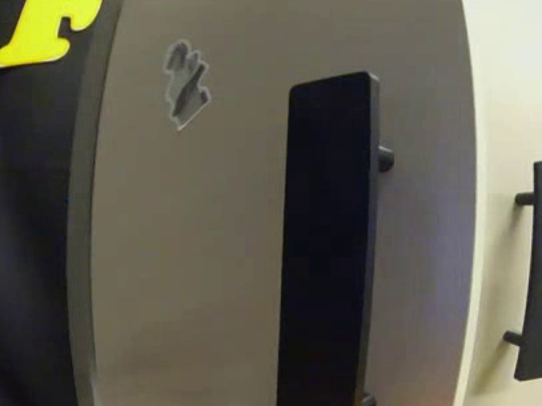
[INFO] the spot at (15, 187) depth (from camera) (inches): 29.9
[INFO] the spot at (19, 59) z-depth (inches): 30.9
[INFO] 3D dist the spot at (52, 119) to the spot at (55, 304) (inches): 16.8
